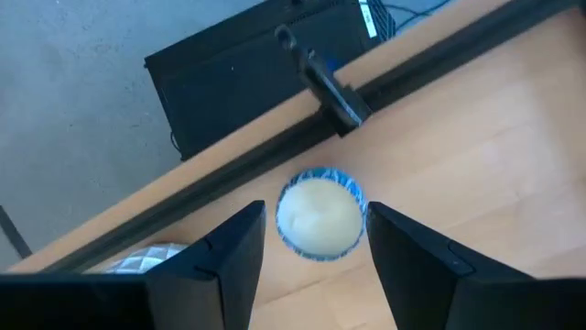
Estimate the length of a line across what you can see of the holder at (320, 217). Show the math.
True span ≈ 6.3 cm
Edge pixels: (321, 167), (321, 260)
Span in the image = 260 − 167 = 93 px
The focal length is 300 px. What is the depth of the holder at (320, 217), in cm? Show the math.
Distance = focal length × true span / span in the image = 300 × 6.3 / 93 = 20.3 cm
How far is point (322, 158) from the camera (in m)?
0.223
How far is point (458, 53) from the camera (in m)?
0.181
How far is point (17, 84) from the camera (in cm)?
130.5
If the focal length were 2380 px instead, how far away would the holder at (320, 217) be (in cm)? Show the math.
Distance = focal length × true span / span in the image = 2380 × 6.3 / 93 = 161.2 cm
